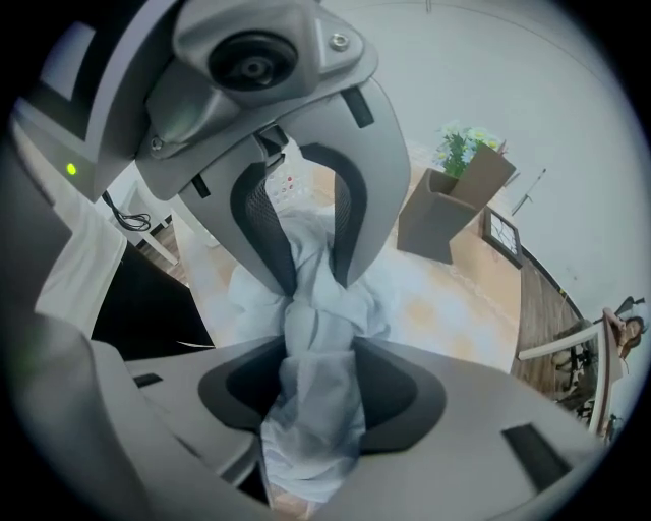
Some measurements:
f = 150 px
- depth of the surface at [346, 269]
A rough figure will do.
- Close to 9 cm.
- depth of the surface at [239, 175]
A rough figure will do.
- Close to 5 cm.
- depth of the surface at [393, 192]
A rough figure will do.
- Close to 6 cm.
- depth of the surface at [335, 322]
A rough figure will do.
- Close to 9 cm.
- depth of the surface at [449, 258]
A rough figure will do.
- Close to 20 cm.
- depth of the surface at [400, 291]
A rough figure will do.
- Close to 18 cm.
